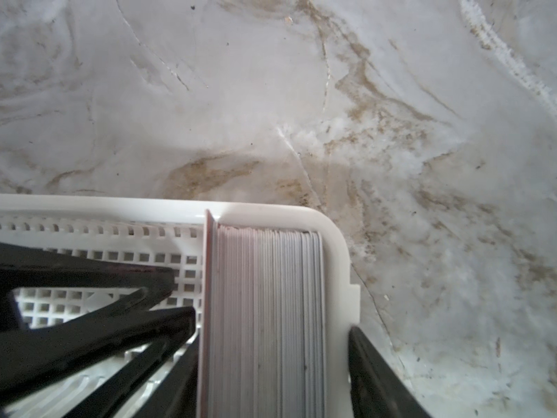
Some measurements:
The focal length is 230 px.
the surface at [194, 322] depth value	10.8 cm.
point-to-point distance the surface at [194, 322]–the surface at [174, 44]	15.9 cm.
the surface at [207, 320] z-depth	7.6 cm.
